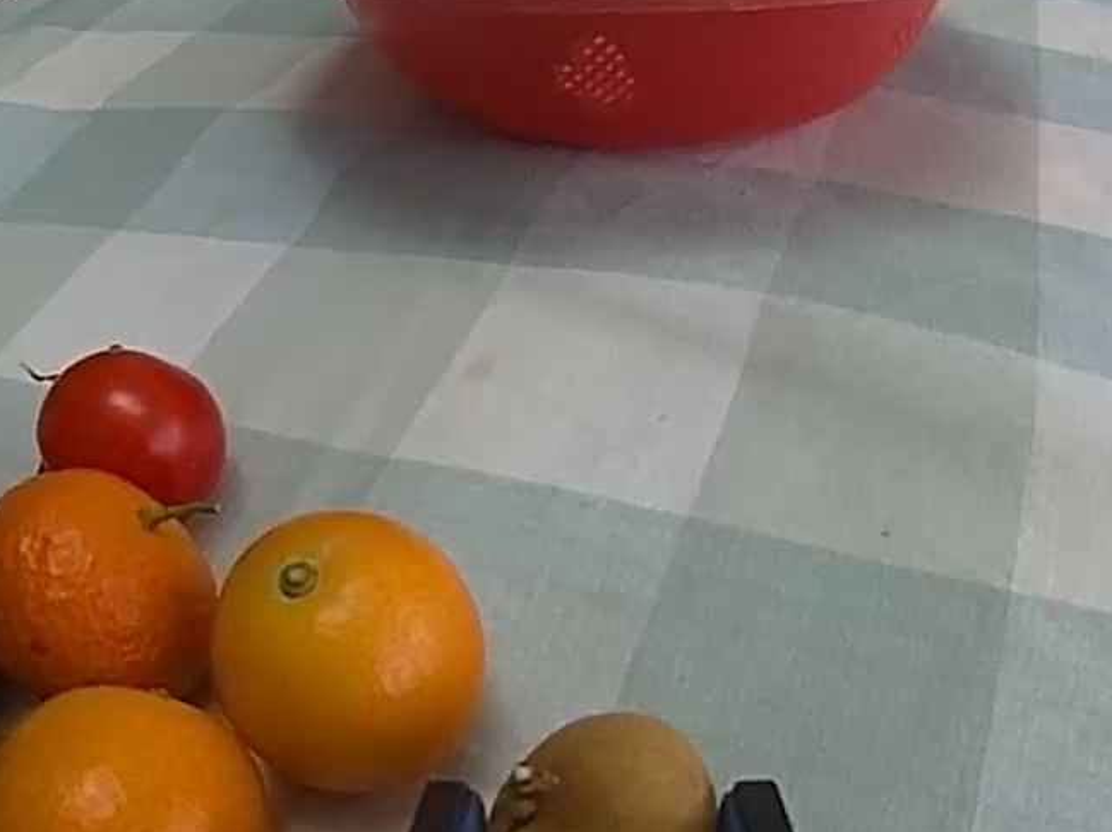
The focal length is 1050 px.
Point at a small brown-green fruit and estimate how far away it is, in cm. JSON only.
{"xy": [607, 815], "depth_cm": 11.1}
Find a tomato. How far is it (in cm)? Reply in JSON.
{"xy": [131, 415], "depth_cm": 15.5}
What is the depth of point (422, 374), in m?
0.192
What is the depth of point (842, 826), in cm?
13.4
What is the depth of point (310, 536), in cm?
12.5
